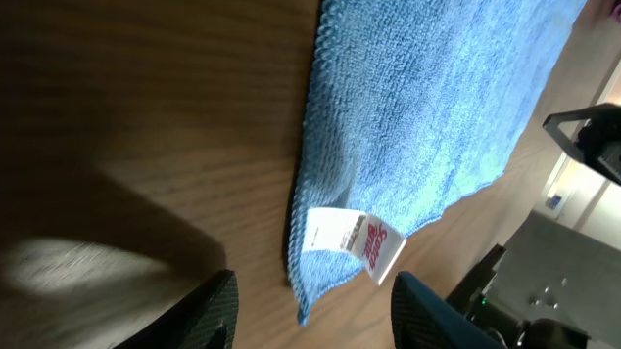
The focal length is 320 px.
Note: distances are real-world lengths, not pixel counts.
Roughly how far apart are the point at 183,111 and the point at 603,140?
420 mm

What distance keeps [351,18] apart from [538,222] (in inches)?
155.02

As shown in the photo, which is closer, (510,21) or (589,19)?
(510,21)

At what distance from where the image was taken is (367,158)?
12.6 centimetres

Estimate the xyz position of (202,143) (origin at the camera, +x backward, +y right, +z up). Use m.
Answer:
(-0.076, -0.026, 0.007)

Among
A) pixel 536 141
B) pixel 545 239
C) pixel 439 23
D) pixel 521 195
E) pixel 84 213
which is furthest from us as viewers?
pixel 545 239

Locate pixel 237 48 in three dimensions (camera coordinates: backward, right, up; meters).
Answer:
(-0.072, -0.016, 0.029)

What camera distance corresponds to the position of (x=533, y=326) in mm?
458

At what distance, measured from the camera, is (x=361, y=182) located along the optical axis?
5.14 inches

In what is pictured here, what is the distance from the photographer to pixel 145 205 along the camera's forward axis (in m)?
0.07

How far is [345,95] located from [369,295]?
0.15 metres

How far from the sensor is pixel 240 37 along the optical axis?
0.07m

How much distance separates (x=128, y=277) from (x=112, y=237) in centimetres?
1.3

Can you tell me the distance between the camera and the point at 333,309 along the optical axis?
0.576ft

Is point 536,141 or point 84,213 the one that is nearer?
point 84,213

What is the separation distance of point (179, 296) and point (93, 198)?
0.04 meters

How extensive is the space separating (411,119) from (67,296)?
129mm

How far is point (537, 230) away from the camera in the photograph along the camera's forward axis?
3.14 metres

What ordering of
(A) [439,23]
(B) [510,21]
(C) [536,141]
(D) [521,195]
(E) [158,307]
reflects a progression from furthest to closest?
(D) [521,195] > (C) [536,141] > (B) [510,21] > (A) [439,23] > (E) [158,307]

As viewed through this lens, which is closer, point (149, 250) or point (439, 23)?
point (149, 250)

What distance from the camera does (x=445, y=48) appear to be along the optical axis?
0.13 metres

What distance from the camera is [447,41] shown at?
131 mm

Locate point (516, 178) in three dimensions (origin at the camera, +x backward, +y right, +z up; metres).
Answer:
(-0.446, 0.292, -0.006)
